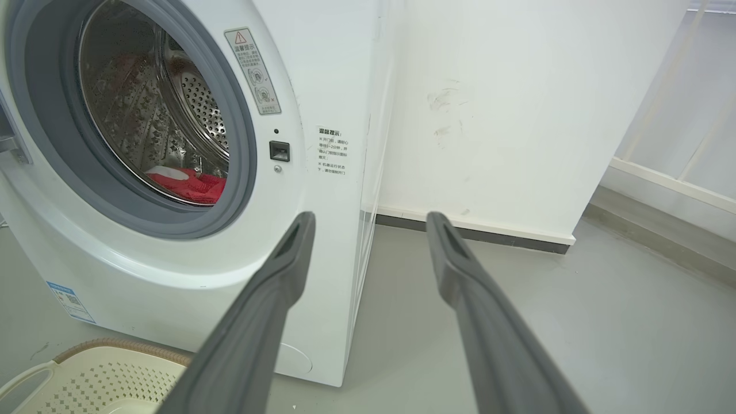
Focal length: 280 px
Give me the difference in range between the surface at x=660, y=234 and the surface at x=303, y=176, the first being farther.
29.0 inches
Could you estimate how far the surface at x=170, y=307 is from the camera?
19.0 inches
How far does the surface at x=394, y=126 sit from the surface at x=170, y=307?
27.3 inches
How far apart, point to point, are the surface at x=158, y=368 and the surface at x=53, y=260?
11.0 inches
please estimate depth for the surface at x=53, y=260
18.8 inches
